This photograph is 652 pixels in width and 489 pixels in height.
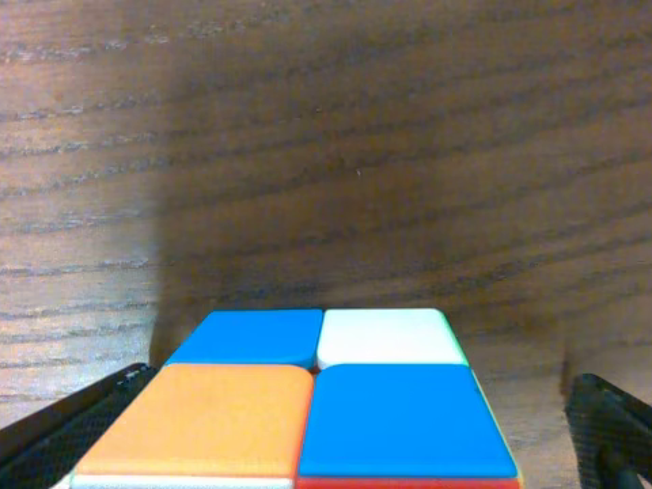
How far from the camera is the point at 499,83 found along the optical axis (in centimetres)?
8.3

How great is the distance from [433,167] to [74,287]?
81mm

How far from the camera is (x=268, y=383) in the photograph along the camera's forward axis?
68 millimetres

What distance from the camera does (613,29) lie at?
7.9 cm

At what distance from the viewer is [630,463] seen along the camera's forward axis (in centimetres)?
7.1

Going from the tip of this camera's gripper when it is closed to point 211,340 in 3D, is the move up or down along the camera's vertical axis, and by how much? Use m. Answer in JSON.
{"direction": "up", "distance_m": 0.017}

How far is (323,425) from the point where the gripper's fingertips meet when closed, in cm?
4.0

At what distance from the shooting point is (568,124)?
84 millimetres

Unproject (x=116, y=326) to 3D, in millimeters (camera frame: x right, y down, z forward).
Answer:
(-46, 18, 101)

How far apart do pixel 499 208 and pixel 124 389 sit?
84 millimetres

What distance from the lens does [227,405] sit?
0.208 ft

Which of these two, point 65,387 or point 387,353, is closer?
point 387,353

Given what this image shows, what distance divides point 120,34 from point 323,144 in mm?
44

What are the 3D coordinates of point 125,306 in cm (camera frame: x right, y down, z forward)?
(-4.3, 1.4, 10.0)

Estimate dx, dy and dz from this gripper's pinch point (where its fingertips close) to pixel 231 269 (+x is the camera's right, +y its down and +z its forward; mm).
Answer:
(-27, -29, 2)

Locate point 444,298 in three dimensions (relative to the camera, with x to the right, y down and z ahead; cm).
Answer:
(2.6, 1.2, 9.4)

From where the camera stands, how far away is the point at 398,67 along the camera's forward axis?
0.085 metres

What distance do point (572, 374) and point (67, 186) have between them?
11.6cm

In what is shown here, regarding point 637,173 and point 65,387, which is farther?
point 65,387

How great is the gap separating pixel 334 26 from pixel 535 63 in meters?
0.040

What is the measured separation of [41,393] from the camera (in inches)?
4.18

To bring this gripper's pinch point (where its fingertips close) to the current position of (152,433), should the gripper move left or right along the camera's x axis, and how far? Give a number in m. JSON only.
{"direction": "left", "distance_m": 0.030}

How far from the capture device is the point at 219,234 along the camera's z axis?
9.5 cm

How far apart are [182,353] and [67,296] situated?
1.56 inches
